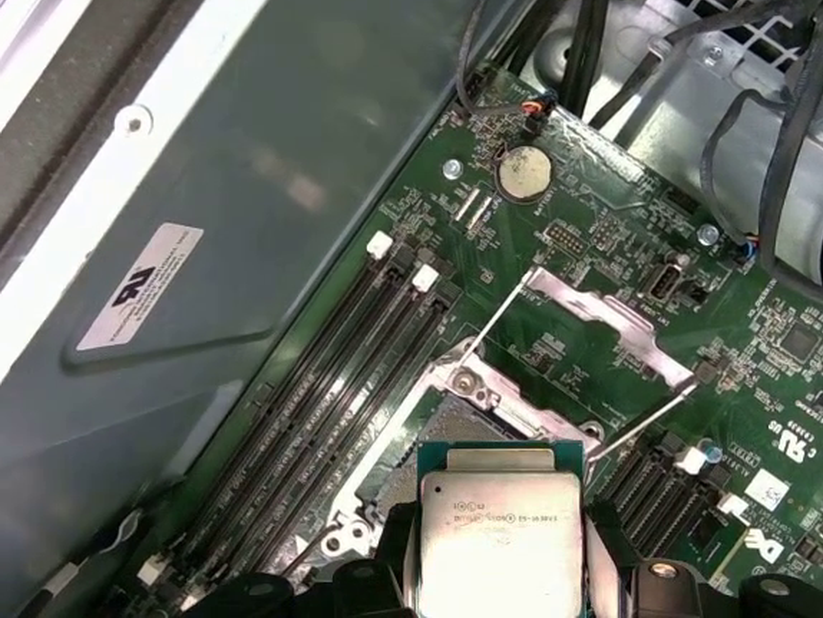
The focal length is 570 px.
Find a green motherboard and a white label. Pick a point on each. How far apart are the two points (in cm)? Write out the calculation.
Green motherboard: pixel (805, 416), depth ≈ 21.4 cm
White label: pixel (174, 241), depth ≈ 11.3 cm
Difference in the image plane ≈ 19.8 cm
Depth difference = 21.4 − 11.3 = 10.1 cm
Total distance = √(difference in the image plane² + depth difference²) = √(19.8² + 10.1²) = 22.2 cm
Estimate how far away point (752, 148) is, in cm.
22.9
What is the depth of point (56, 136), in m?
0.07
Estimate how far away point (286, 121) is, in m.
0.12
